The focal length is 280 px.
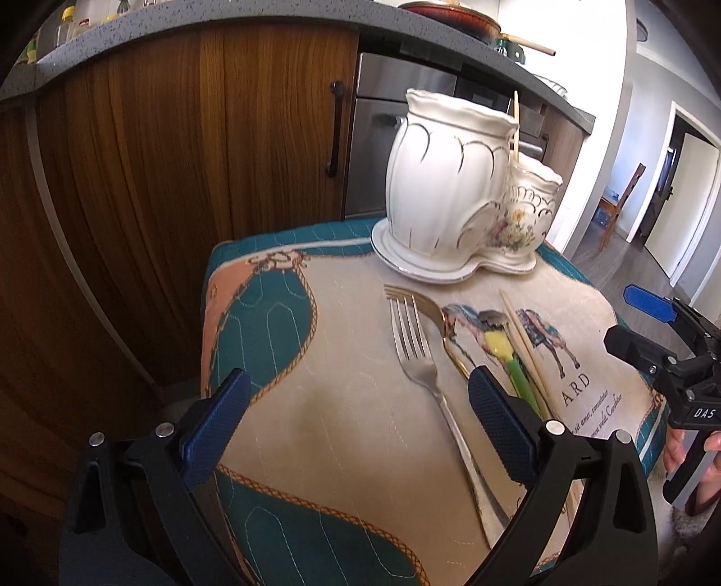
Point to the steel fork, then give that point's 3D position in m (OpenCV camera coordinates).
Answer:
(417, 356), at (0.041, 0.041, 0.183)

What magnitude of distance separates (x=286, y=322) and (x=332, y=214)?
316 millimetres

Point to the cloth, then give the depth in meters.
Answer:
(316, 343), 0.181 meters

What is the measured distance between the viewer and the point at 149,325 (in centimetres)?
40.1

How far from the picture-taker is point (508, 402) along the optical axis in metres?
0.079

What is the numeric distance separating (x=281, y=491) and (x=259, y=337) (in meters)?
0.100

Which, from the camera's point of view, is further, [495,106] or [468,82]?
[495,106]

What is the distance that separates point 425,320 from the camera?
20.8 cm

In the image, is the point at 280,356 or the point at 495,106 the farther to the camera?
the point at 495,106

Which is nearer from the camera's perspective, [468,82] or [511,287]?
[511,287]

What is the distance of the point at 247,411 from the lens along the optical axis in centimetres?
13.9

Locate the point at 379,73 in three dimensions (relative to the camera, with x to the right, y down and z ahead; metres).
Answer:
(0.033, -0.332, 0.316)

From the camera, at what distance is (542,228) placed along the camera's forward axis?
203mm

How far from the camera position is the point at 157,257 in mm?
342

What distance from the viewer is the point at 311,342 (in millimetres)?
180

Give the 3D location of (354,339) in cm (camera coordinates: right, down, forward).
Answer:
(-0.1, 3.0, 18.7)

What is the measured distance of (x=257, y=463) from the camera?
0.118 metres

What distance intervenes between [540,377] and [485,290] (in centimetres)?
9.8

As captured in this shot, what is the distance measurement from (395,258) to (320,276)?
63 millimetres
